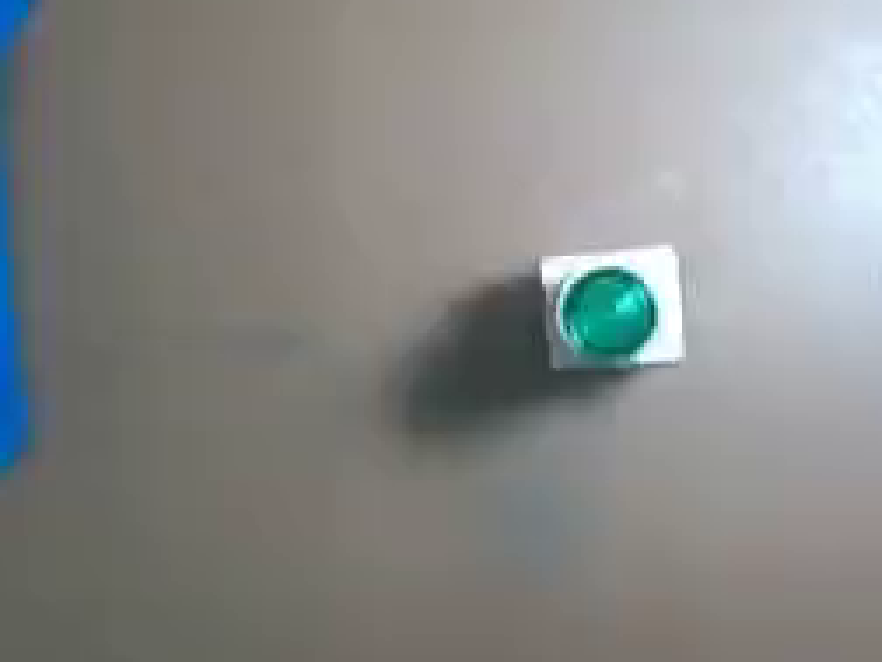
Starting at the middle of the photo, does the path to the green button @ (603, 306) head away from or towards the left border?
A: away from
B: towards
A
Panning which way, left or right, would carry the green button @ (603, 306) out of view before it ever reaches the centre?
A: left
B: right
A
